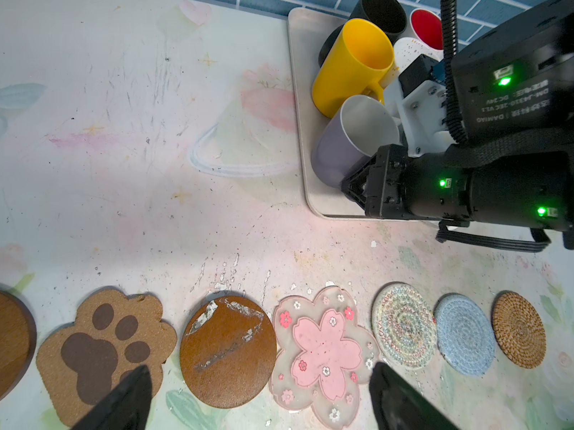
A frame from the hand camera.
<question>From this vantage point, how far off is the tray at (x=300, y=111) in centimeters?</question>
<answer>41.4</answer>
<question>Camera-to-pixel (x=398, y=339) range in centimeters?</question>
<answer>34.0</answer>
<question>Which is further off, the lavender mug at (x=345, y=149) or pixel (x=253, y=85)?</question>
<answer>pixel (x=253, y=85)</answer>
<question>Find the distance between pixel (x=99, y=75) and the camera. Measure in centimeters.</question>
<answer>31.6</answer>
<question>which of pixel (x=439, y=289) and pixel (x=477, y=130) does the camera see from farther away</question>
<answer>pixel (x=439, y=289)</answer>
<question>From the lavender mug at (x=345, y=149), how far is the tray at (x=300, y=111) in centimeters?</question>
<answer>14.2</answer>
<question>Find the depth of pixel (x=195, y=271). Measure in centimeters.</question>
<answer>28.1</answer>
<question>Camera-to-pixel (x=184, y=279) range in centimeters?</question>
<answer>27.3</answer>
